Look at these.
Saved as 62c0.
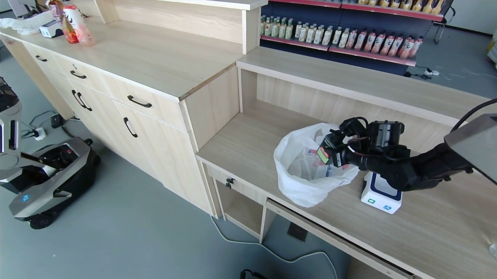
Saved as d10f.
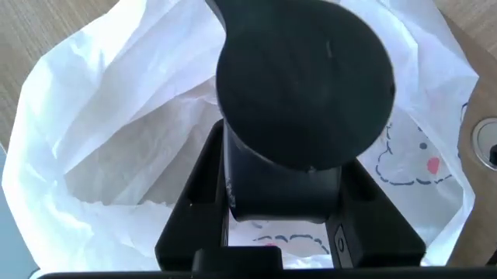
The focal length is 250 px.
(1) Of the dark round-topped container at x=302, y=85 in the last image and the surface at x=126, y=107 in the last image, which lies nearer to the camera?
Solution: the dark round-topped container at x=302, y=85 in the last image
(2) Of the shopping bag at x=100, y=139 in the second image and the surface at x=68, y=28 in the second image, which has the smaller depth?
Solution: the shopping bag at x=100, y=139 in the second image
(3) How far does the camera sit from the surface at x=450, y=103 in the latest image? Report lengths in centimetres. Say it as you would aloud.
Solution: sixteen centimetres
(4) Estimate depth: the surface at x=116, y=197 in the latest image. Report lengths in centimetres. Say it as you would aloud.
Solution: twenty-three centimetres
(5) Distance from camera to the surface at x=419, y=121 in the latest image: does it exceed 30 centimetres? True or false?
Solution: false
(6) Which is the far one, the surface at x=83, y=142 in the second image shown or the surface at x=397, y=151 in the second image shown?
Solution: the surface at x=83, y=142 in the second image shown
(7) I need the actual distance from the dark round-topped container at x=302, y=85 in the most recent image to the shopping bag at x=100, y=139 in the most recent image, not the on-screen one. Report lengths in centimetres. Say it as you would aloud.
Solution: twenty-two centimetres
